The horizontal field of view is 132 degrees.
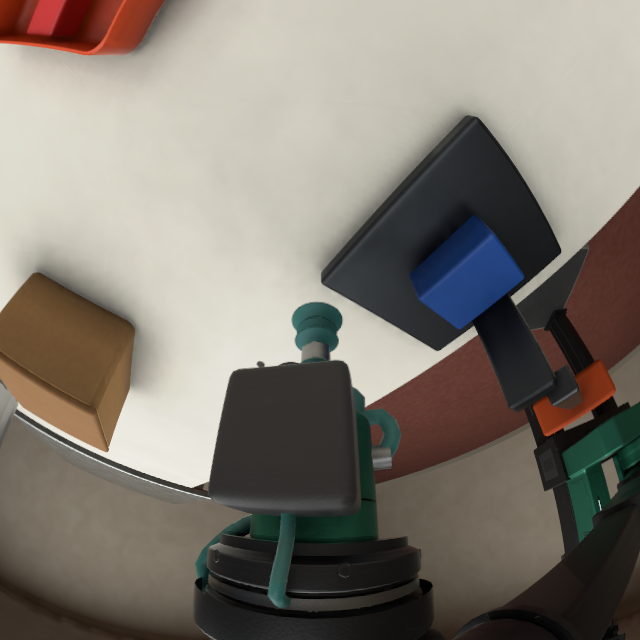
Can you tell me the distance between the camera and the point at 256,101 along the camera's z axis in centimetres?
9.3

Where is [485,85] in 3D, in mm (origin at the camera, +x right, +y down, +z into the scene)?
(77, -109, 79)

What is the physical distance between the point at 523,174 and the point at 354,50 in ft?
0.35

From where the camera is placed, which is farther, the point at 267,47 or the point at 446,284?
the point at 446,284

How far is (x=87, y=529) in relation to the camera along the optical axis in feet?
6.67

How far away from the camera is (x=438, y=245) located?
0.433ft

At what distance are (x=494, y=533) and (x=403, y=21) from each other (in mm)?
4574

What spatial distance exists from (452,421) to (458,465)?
6.453 feet

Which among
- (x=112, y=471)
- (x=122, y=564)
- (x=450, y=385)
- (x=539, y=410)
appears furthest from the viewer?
(x=122, y=564)

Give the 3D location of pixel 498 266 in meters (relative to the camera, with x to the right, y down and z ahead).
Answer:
(0.087, -0.026, 0.114)

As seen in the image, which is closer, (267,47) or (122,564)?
(267,47)

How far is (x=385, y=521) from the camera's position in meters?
4.10

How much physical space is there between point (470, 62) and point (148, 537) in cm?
476.9

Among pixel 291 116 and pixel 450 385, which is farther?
pixel 450 385

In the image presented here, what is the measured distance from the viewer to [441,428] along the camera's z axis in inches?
98.89

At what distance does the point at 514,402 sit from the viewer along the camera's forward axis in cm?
11.2

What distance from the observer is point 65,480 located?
2242mm

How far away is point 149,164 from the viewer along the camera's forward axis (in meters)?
0.11

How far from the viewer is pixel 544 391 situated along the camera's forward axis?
103 mm

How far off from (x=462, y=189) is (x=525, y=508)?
4.29 m

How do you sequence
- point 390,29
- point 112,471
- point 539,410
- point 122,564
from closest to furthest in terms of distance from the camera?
1. point 390,29
2. point 539,410
3. point 112,471
4. point 122,564

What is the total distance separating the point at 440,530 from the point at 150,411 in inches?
187.92

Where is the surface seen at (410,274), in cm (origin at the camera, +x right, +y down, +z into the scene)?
(4.9, -2.5, 14.3)
